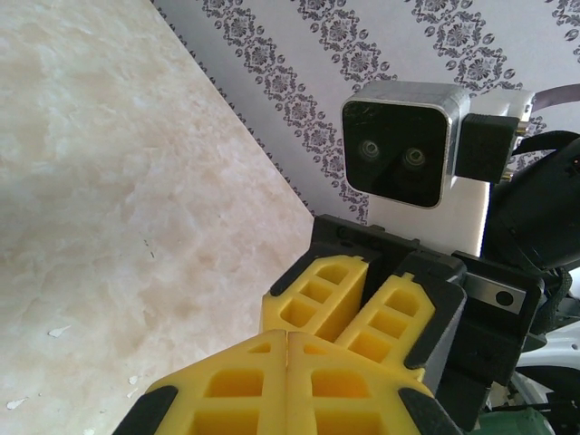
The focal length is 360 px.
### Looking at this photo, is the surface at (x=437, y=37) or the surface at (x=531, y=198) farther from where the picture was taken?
The surface at (x=437, y=37).

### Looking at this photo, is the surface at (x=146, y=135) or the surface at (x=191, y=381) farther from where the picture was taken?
The surface at (x=146, y=135).

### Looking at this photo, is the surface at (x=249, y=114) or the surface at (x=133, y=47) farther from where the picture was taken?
The surface at (x=249, y=114).

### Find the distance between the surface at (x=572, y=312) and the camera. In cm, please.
25.2 centimeters.

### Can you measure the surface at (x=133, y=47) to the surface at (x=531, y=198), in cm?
51.9 centimeters.

